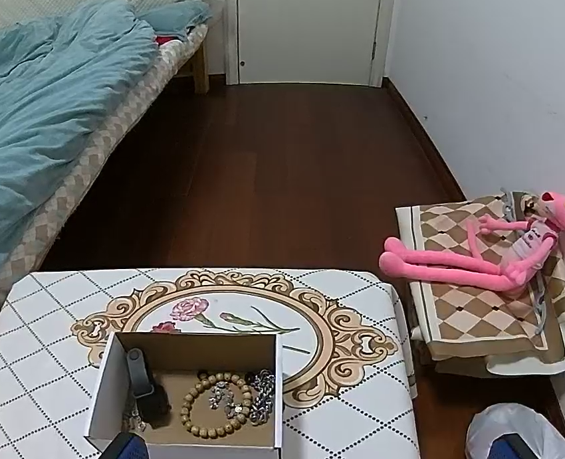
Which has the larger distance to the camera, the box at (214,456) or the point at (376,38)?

the point at (376,38)

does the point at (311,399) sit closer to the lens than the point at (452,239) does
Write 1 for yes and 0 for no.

1

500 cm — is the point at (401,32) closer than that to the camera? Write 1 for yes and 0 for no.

1

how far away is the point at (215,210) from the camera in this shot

141.8 cm

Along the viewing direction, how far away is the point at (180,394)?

41.1 cm

